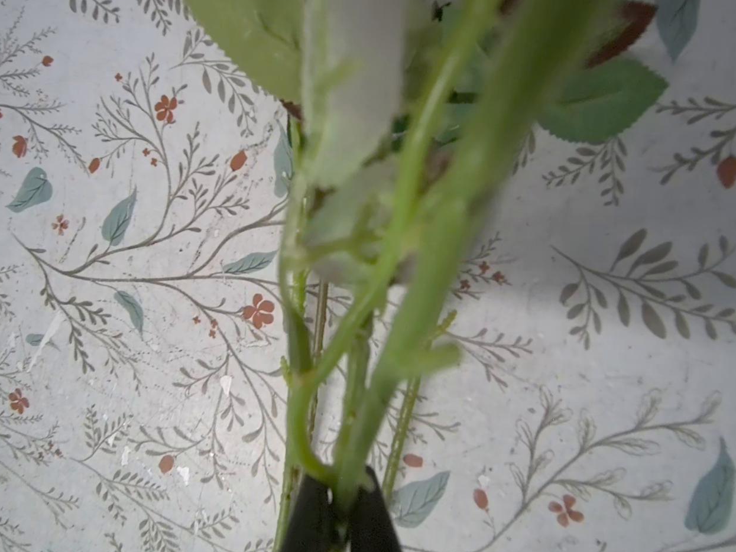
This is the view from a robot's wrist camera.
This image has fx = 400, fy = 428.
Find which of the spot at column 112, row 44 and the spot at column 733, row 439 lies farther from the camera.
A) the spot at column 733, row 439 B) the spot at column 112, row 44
B
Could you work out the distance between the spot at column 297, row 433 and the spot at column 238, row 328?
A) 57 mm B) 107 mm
B
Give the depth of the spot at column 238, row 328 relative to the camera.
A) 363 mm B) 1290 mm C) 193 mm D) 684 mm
C
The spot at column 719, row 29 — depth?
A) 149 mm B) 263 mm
A
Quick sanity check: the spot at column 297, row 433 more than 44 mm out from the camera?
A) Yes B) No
A
